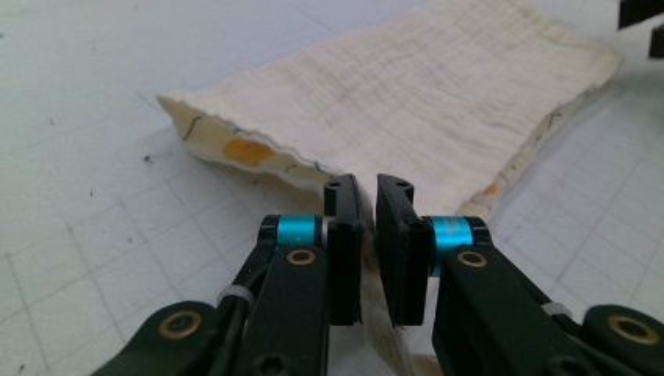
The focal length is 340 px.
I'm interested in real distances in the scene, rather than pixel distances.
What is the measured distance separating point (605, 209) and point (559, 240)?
0.04 m

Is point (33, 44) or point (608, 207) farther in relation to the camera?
point (33, 44)

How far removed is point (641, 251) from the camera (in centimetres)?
15.9

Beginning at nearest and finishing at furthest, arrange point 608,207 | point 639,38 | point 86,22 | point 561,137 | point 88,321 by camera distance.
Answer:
point 88,321 → point 608,207 → point 561,137 → point 86,22 → point 639,38

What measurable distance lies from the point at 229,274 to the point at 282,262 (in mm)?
70

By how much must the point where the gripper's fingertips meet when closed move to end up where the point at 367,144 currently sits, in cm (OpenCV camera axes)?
(0.9, -3.0, 6.8)

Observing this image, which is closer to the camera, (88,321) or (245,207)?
(88,321)

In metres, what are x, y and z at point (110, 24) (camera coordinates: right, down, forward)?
(-0.156, -0.115, 0.237)

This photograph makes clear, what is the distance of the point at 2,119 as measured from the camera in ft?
0.55

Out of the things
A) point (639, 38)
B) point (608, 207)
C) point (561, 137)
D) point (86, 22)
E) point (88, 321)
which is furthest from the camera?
point (639, 38)

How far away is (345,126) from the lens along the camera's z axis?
18.9cm

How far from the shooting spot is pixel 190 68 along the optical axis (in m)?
0.21

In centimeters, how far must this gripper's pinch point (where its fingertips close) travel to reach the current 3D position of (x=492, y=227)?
7.9

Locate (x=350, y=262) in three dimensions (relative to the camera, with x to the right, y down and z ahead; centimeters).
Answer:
(0.4, 1.7, 7.8)

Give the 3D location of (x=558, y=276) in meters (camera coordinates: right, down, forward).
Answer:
(0.097, 0.038, 0.145)

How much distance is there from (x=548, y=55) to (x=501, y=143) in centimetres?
14.3

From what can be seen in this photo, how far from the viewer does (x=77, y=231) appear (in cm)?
13.4

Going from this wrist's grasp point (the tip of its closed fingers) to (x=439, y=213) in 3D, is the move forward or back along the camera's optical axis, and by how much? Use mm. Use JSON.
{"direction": "forward", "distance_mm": 37}

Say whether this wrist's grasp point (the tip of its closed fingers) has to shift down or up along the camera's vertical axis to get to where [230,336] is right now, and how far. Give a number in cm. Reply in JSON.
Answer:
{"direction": "down", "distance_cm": 1.7}

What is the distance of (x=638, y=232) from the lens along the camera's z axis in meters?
0.17

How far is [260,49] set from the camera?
23.6 cm

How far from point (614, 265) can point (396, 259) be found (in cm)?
13.5

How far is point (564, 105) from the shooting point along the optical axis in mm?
224

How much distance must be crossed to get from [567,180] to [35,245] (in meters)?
0.25

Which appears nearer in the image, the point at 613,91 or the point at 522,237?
the point at 522,237

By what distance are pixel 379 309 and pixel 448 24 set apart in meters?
0.27

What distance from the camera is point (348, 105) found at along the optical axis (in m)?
0.20
